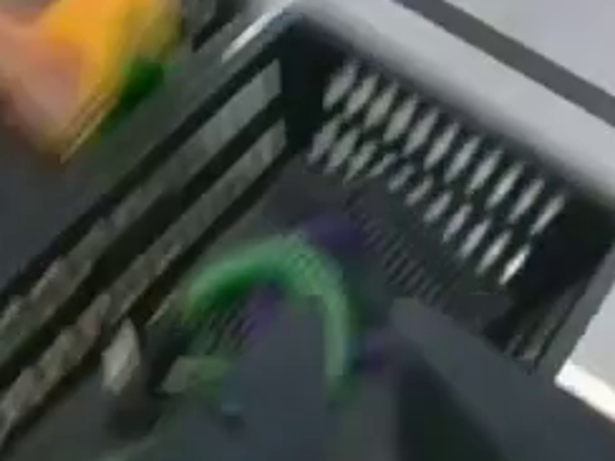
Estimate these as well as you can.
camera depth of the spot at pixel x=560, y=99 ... 156.3 centimeters
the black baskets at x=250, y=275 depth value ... 22.5 centimeters
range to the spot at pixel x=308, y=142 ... 25.5 centimeters
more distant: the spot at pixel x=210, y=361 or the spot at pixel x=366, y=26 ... the spot at pixel x=366, y=26
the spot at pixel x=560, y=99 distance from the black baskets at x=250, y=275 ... 145.4 centimeters
